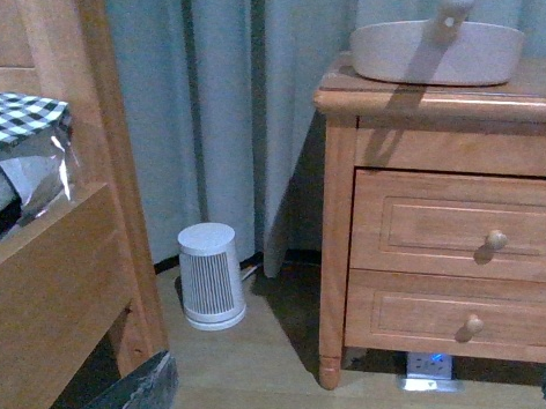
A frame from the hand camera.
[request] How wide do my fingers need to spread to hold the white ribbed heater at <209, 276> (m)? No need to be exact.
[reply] Approx. 0.12m.
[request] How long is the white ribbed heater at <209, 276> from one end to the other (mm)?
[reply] Approx. 217mm.
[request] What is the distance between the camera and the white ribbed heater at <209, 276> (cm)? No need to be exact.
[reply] Approx. 88cm.
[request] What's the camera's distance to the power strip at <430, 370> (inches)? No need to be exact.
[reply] Approx. 32in.
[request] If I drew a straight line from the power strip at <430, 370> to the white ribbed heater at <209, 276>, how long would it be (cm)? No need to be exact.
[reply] Approx. 44cm.
